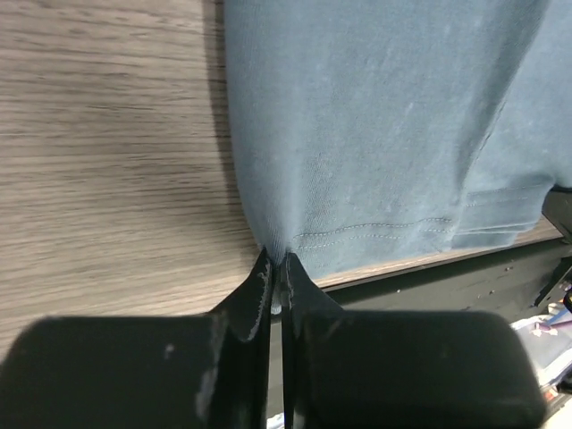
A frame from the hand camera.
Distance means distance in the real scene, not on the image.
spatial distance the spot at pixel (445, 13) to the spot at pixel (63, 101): 12.4 cm
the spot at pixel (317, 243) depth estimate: 15.9 cm
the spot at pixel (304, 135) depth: 12.6 cm
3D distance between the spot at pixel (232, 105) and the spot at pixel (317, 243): 7.6 cm
